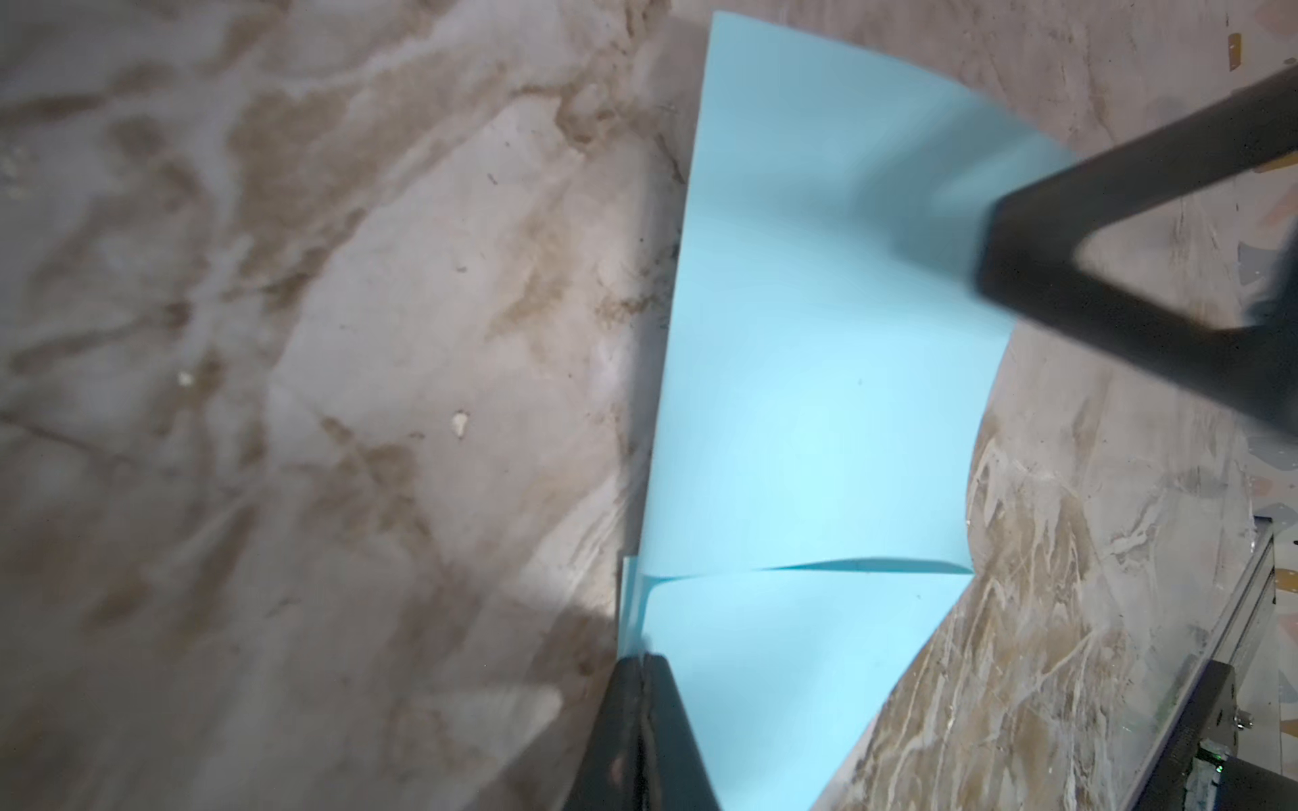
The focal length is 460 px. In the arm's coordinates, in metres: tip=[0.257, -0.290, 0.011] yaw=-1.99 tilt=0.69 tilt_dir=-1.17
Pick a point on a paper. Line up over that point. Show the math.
Paper: pixel (835, 345)
Going straight down, the gripper lands at: (626, 682)
Error right in the picture ≈ 0.041 m
Error up in the picture ≈ 0.068 m
Picture right, in the arm's axes = (cos(yaw), sin(yaw)) = (cos(-1.99), sin(-1.99)) = (-0.407, -0.913)
Picture up, in the arm's axes = (-sin(yaw), cos(yaw)) = (0.913, -0.407)
Move = error right × picture right + error up × picture up = 0.041 × (-0.407, -0.913) + 0.068 × (0.913, -0.407) = (0.045, -0.065) m
New position = tip + move = (0.257, -0.290) + (0.045, -0.065) = (0.302, -0.355) m
Distance to move = √(0.045² + (-0.065)²) = 0.079 m
Lined up to begin with (within 0.02 m)? 0.079 ≥ 0.02, so no
